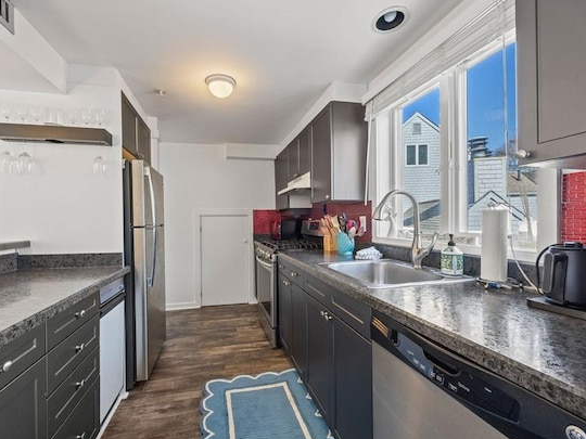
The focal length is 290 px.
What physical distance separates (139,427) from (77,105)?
86.0 inches

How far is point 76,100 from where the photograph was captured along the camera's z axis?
77.1 inches

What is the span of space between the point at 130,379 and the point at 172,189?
2568 mm

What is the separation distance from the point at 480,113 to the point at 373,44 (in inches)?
30.5

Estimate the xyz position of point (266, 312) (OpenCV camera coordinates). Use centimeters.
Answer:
(-30, 100, 304)

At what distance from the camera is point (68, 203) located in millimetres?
1929

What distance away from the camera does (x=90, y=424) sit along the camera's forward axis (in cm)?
142

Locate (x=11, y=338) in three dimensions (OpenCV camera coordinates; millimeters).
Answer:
(-901, 382, 850)

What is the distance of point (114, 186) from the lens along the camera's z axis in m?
2.00

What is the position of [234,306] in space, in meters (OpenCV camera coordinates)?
(-0.86, 1.27, 4.09)

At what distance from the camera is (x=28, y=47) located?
1.52m

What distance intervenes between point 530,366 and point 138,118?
2.98 m

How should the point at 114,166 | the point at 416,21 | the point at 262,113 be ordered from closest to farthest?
the point at 416,21 → the point at 114,166 → the point at 262,113

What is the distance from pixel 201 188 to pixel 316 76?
2445 mm

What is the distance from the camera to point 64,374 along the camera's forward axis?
46.7 inches

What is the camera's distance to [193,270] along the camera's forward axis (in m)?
4.02

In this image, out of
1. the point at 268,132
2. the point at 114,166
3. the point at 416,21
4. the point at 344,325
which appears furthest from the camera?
the point at 268,132

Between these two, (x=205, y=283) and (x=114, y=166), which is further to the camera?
(x=205, y=283)

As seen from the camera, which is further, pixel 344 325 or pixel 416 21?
pixel 416 21

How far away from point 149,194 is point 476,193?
7.19 ft

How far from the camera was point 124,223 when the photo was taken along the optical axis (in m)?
2.03

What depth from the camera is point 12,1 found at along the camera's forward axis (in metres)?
1.36

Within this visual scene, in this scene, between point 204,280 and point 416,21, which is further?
point 204,280
